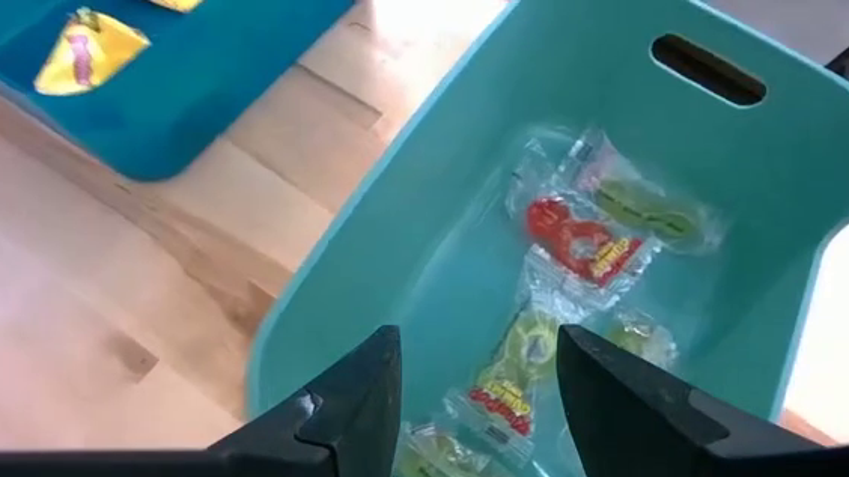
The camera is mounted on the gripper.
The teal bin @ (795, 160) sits 0.189 metres from the camera.
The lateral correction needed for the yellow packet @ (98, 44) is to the left.
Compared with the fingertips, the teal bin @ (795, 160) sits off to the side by 0.125 metres right.
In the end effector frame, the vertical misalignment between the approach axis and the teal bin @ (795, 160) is 0.029 metres up.
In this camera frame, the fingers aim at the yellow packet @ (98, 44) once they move up.
